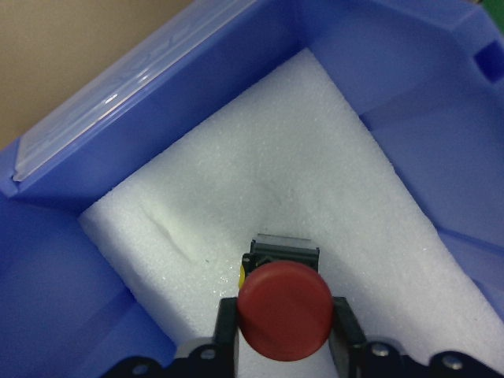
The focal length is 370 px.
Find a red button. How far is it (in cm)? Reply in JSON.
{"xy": [284, 297], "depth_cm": 14.4}
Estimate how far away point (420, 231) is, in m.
0.216
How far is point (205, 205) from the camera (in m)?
0.218
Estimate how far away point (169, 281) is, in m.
0.220
